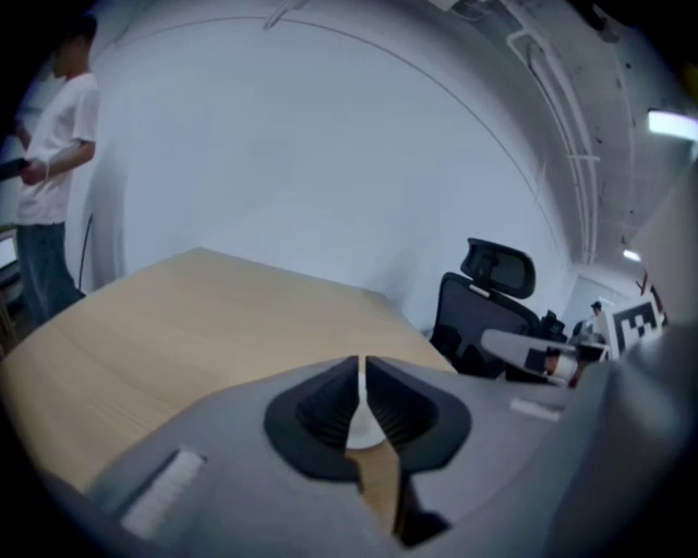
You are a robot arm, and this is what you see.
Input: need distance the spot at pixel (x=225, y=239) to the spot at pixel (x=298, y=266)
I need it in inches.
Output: 14.3 inches
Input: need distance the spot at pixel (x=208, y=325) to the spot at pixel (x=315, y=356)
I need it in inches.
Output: 9.5 inches
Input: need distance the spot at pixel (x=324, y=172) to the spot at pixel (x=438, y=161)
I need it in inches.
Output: 25.6 inches
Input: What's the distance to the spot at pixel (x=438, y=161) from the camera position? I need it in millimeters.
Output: 758 millimeters
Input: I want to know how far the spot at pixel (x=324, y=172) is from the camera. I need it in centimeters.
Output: 64.8 centimeters
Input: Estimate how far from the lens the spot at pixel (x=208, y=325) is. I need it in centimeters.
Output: 27.7 centimeters
